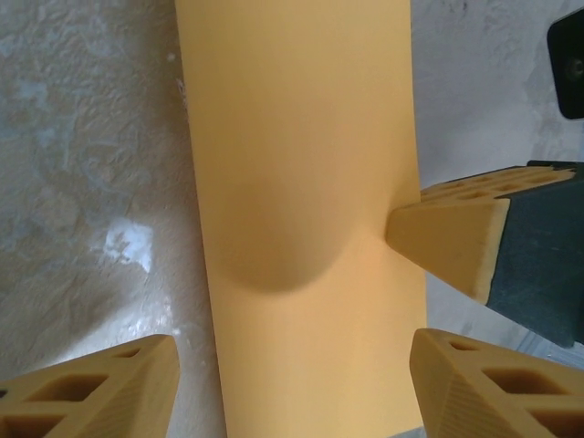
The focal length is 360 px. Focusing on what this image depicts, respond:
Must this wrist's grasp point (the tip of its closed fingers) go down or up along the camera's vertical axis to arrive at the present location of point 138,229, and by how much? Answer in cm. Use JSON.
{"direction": "up", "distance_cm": 3.1}

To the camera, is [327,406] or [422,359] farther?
[327,406]

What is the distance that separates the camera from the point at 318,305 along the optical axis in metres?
0.124

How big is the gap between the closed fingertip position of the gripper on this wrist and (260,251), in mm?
32

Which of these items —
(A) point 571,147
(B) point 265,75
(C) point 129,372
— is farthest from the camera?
(A) point 571,147

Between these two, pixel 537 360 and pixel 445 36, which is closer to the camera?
pixel 537 360

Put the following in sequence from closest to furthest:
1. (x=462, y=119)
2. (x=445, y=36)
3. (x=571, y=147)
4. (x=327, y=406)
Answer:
(x=327, y=406), (x=445, y=36), (x=462, y=119), (x=571, y=147)

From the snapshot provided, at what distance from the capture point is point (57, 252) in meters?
0.090

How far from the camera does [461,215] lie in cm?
11.4

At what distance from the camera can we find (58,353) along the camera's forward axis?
9.5 centimetres

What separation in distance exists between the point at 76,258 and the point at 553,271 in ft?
0.464

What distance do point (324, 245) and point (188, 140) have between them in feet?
0.181

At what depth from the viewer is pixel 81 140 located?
89 mm

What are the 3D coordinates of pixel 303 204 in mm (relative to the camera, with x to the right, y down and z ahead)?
(5, -4, 115)

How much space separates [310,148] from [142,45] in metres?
0.055

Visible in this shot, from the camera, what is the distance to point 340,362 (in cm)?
13.4

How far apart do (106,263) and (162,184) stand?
0.027m

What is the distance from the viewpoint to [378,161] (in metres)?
0.125

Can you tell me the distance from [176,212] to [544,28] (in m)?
0.347

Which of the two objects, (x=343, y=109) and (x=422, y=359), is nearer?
(x=422, y=359)

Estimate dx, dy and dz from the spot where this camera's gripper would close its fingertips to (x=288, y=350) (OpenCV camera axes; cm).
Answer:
(-0.1, 1.2, 3.0)

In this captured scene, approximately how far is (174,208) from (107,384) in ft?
0.180

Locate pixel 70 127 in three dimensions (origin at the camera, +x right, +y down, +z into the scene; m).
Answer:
(-0.054, -0.022, 0.087)

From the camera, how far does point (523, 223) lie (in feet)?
0.354

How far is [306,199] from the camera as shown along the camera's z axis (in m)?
0.115

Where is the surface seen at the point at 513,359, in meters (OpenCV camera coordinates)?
(0.046, 0.029, 0.072)

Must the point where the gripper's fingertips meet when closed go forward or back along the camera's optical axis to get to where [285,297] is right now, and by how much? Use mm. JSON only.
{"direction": "forward", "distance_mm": 25}
